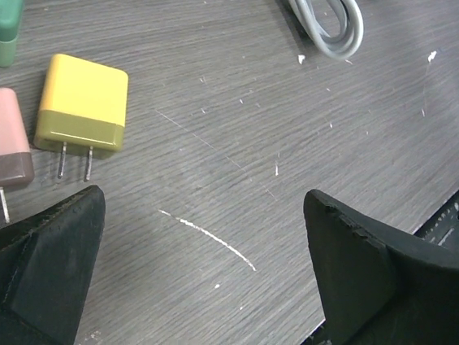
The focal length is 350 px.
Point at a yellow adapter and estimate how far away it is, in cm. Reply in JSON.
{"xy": [80, 120], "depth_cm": 17.0}
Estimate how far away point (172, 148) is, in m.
0.222
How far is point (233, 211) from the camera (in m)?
0.236
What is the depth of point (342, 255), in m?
0.104
